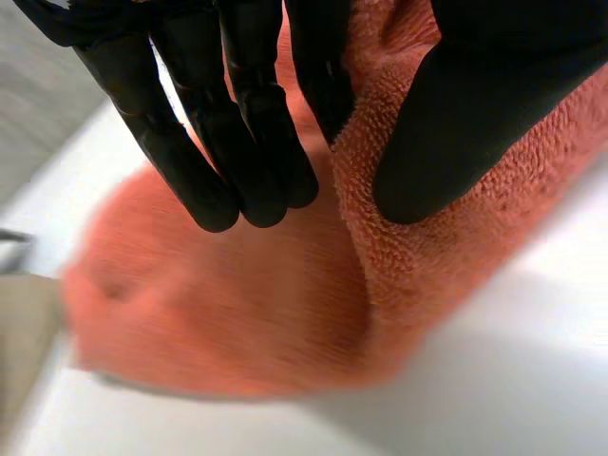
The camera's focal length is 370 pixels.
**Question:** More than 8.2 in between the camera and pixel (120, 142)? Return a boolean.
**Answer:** true

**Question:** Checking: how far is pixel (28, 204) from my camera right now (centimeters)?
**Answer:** About 46.2 cm from the camera.

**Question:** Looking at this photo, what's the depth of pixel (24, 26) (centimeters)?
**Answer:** Around 49.4 cm.

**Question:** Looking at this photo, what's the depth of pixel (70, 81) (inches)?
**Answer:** Looks like 21.3 in.

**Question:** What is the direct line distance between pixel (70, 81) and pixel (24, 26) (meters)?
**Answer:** The distance is about 0.078 m.

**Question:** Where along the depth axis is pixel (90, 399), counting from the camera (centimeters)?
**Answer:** 19.2 cm or so.

